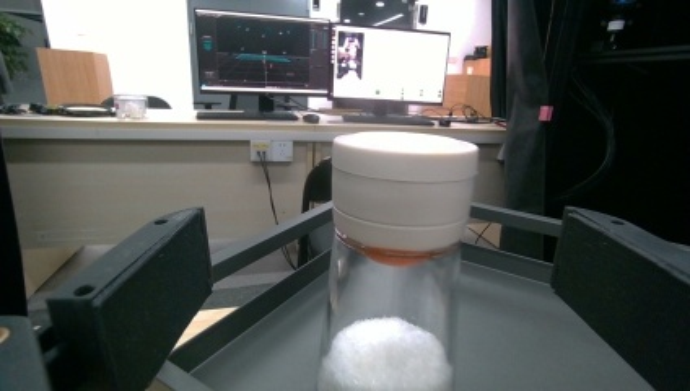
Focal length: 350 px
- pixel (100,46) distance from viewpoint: 3.6 meters
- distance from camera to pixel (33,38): 3.6 meters
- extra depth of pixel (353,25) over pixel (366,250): 1.6 meters
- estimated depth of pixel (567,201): 1.4 meters
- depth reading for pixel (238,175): 1.5 meters
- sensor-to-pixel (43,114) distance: 1.4 meters
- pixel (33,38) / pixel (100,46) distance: 0.7 meters
